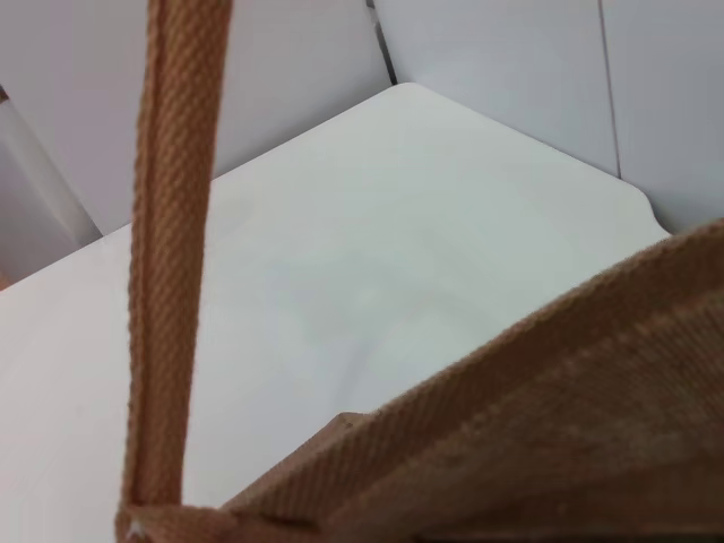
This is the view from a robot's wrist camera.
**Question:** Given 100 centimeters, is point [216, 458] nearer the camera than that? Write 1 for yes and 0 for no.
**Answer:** 1

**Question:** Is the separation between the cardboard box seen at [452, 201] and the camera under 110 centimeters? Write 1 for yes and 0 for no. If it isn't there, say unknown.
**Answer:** unknown

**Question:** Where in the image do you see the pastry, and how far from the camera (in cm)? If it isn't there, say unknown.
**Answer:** unknown

